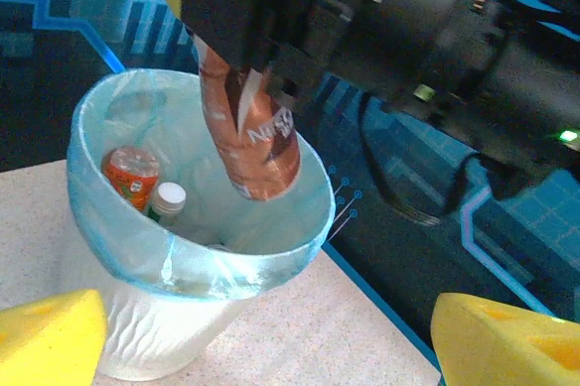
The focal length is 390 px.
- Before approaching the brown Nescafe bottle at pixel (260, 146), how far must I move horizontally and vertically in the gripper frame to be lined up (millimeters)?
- 5 mm left, then 21 mm down
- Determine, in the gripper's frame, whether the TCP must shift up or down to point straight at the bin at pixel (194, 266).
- down
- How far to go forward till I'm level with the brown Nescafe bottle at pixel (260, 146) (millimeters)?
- about 151 mm
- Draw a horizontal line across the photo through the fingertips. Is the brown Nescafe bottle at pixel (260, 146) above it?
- yes
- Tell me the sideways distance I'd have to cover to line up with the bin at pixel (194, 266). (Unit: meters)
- 0.054 m left
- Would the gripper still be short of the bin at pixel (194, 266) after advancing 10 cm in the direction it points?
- yes
